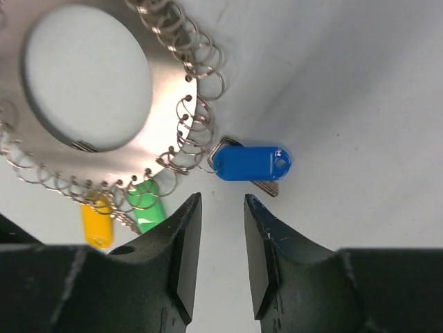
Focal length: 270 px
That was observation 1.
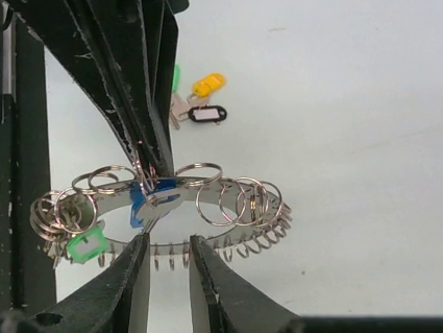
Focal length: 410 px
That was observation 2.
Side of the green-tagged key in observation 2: left.
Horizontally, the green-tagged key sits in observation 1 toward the left.
